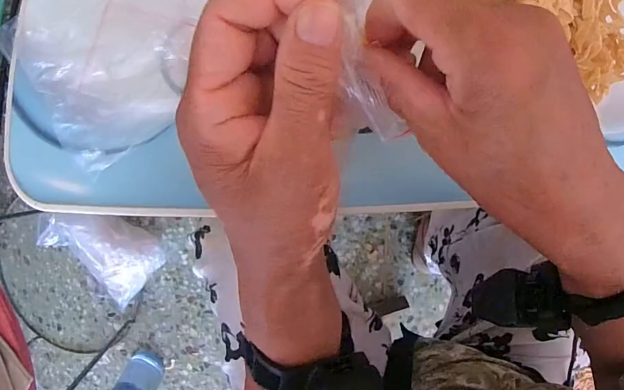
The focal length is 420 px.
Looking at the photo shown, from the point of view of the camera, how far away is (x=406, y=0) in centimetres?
13.3

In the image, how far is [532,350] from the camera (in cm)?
40.0

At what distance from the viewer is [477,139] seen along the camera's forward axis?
5.39 inches

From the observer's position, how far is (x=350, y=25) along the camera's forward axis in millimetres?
148

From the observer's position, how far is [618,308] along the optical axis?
17.9 centimetres

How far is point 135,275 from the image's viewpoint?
70.2 cm

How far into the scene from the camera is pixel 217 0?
0.449ft

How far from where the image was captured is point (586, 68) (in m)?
0.233

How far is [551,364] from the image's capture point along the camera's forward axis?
39.2 centimetres
